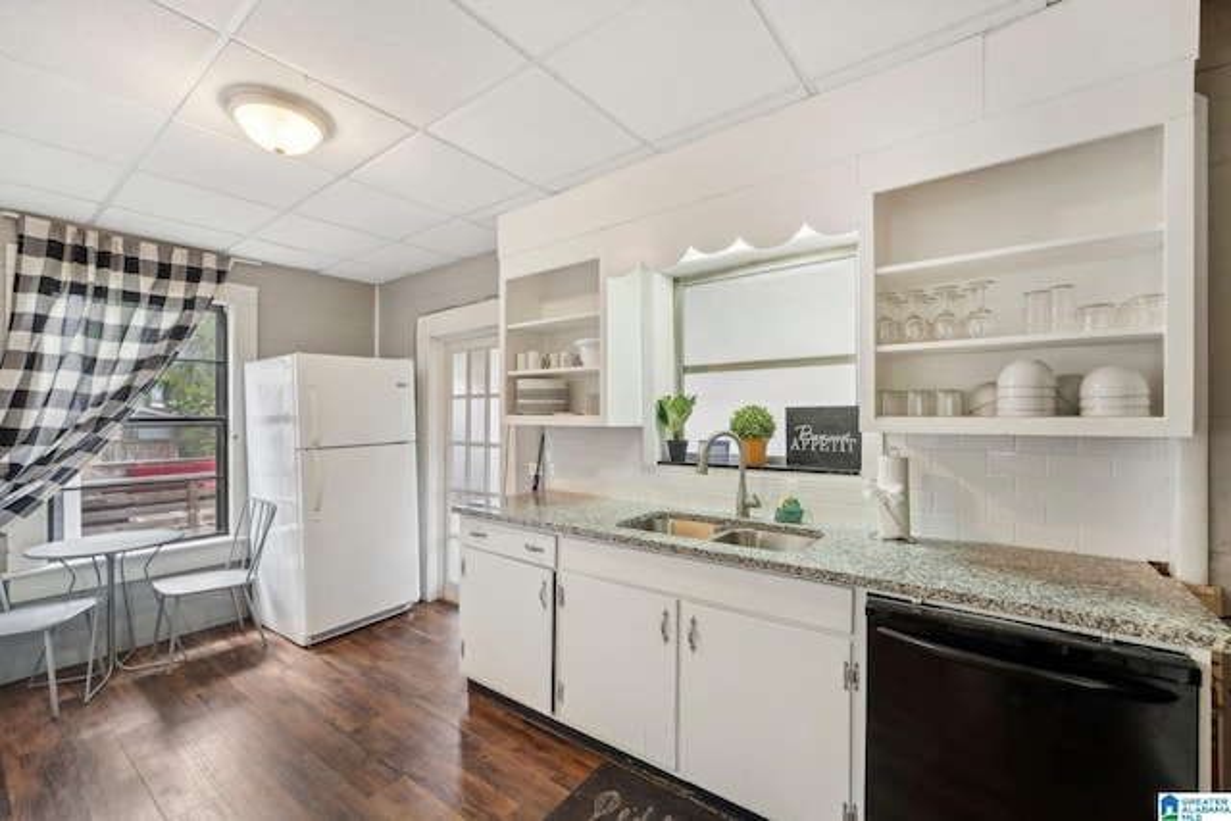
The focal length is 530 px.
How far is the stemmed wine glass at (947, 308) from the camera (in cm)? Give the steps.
Endpoints: (945, 285), (946, 339)
True size ≈ 18.5 cm
Apparent size = √((946 - 945)² + (339 - 285)²) = 54 px
Distance from the camera = focal length · true size / apparent size = 530 · 18.5 / 54 = 181.6 cm
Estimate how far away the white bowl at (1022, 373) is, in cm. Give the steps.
Endpoints: (997, 376), (1056, 376)
True size ≈ 18.0 cm
Apparent size = 1056 - 997 = 59 px
Distance from the camera = focal length · true size / apparent size = 530 · 18.0 / 59 = 161.7 cm
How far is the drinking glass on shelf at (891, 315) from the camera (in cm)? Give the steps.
Endpoints: (889, 291), (889, 344)
True size ≈ 18.7 cm
Apparent size = 344 - 291 = 53 px
Distance from the camera = focal length · true size / apparent size = 530 · 18.7 / 53 = 187.0 cm
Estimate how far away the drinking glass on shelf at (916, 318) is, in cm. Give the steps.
Endpoints: (914, 289), (917, 342)
True size ≈ 18.2 cm
Apparent size = √((917 - 914)² + (342 - 289)²) = 53 px
Distance from the camera = focal length · true size / apparent size = 530 · 18.2 / 53 = 182.0 cm
